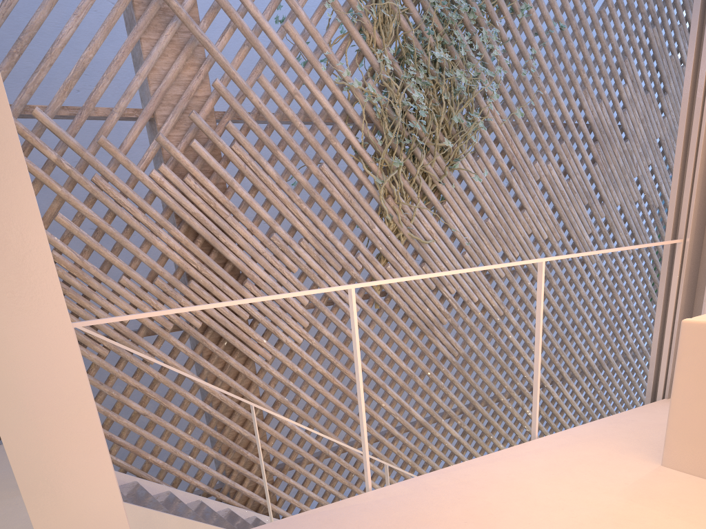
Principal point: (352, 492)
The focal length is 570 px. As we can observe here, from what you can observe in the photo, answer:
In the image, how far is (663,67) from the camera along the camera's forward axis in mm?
3631

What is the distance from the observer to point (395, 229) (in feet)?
9.34

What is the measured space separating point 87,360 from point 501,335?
2.64 m

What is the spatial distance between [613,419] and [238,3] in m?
3.51

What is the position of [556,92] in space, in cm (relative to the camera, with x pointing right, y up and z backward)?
(114, 224, -318)

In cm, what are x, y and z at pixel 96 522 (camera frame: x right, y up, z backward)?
(-46, -5, -103)

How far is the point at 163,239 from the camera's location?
2.23m

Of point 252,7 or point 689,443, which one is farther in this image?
point 252,7

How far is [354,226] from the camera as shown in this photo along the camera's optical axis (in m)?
2.75

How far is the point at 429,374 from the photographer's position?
3.23 metres

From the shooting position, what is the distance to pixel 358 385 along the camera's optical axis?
4.33 feet

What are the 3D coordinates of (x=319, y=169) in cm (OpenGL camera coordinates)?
(-15, 143, -251)

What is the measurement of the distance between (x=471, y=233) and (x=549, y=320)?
3.07 ft

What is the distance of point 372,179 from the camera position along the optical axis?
415 cm

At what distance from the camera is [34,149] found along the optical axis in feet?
10.4

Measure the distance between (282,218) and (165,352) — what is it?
1635 mm

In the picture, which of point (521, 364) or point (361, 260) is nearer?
point (361, 260)

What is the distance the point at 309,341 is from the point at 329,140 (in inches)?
34.2

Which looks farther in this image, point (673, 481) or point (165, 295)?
point (165, 295)

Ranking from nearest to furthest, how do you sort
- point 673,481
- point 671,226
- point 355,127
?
point 673,481, point 671,226, point 355,127

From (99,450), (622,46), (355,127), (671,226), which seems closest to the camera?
(99,450)

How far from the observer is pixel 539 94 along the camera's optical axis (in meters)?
3.18

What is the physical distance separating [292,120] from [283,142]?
0.10 m
